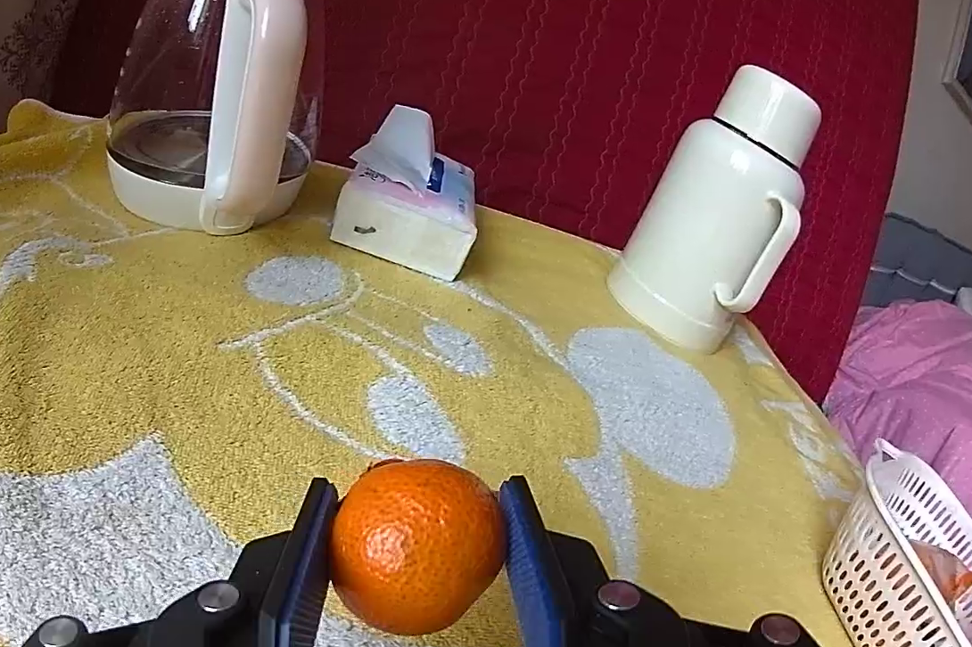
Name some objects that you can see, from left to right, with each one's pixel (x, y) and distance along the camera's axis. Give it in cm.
1. tissue pack: [406, 203]; 34.6 cm
2. white thermos jug: [720, 219]; 37.6 cm

